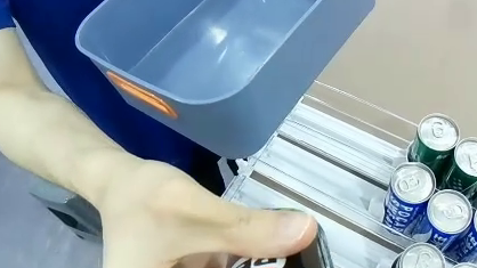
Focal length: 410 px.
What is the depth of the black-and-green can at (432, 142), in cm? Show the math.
Physical size ≈ 4.7 cm
Edge pixels: (416, 135), (452, 151)
Size in the image = √((452 - 416)² + (151 - 135)²) = 39 px
Depth = focal length × physical size / size in the image = 410 × 4.7 / 39 = 49.4 cm
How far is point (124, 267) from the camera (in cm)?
18.9
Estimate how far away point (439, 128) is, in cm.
47.2
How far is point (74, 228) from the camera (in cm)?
156.3
